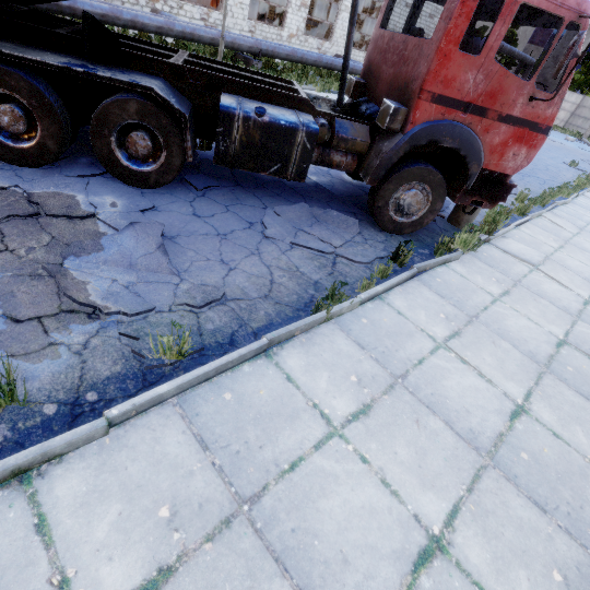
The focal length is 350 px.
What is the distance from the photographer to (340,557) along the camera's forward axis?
232 cm

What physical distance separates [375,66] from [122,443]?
701cm

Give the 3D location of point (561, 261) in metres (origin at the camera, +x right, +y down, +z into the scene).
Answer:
(5.70, -0.72, 7.66)

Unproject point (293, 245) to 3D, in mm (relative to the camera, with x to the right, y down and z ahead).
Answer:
(-34, -749, 5222)

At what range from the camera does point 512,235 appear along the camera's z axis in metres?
8.17

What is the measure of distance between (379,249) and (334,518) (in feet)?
13.9

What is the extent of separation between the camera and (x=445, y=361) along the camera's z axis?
4113 millimetres

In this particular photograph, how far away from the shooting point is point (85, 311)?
3263 millimetres

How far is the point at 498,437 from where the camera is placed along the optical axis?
3454 millimetres

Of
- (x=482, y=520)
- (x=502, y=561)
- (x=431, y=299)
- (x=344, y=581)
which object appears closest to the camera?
(x=344, y=581)

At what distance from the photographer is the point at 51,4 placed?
1082cm

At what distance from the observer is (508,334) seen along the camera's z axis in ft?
16.1

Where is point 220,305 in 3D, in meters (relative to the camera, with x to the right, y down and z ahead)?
(-0.83, 0.11, 3.82)

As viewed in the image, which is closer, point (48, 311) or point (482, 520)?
point (482, 520)

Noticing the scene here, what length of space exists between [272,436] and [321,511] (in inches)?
24.9

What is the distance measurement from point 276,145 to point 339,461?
403cm

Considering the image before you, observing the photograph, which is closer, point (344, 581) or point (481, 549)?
point (344, 581)

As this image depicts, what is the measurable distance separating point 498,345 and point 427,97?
137 inches

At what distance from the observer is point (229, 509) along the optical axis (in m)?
2.35

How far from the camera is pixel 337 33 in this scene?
2406 cm

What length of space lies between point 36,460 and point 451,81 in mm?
6018

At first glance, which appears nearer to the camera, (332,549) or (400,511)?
(332,549)

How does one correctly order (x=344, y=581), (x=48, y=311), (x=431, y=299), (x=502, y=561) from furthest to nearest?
(x=431, y=299)
(x=48, y=311)
(x=502, y=561)
(x=344, y=581)
